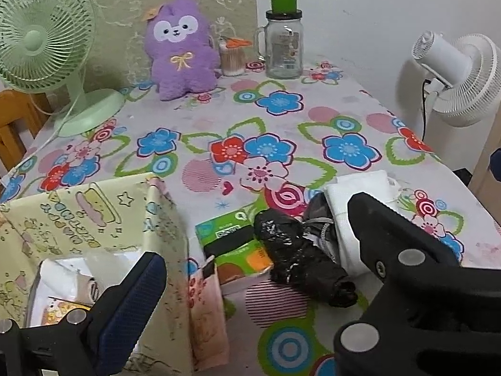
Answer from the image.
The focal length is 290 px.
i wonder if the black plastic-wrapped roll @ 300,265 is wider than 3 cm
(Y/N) Y
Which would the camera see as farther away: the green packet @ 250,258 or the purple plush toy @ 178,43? the purple plush toy
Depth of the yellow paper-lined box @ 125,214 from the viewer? roughly 22.8 cm
